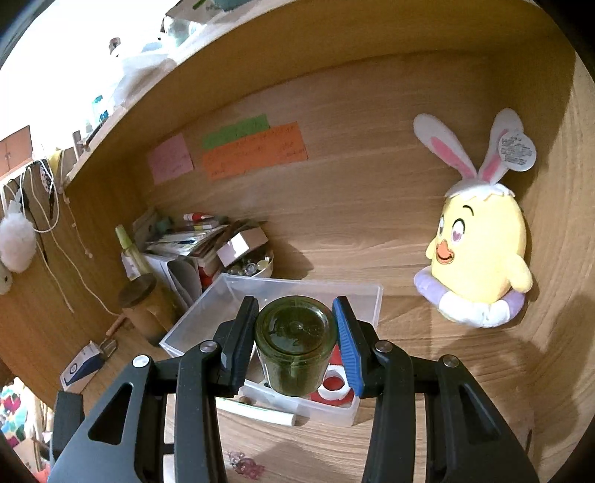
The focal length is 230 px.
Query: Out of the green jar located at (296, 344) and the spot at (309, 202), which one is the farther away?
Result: That's the spot at (309, 202).
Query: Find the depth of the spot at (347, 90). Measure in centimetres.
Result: Roughly 26.5 cm.
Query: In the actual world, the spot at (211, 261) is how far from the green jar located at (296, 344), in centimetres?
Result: They're about 35.3 cm apart.
